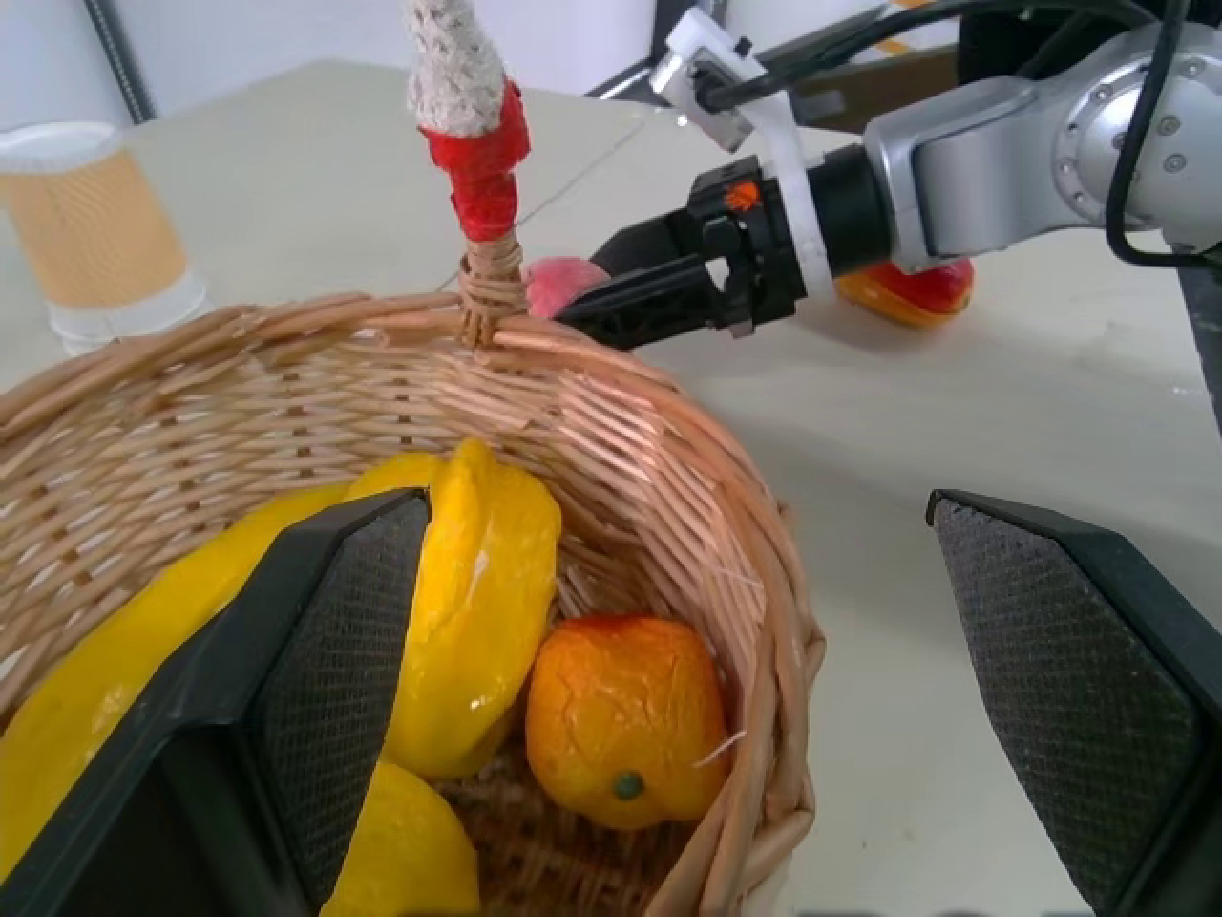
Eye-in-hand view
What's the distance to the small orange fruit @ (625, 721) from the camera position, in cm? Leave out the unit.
17.1
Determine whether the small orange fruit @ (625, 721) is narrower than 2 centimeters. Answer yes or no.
No.
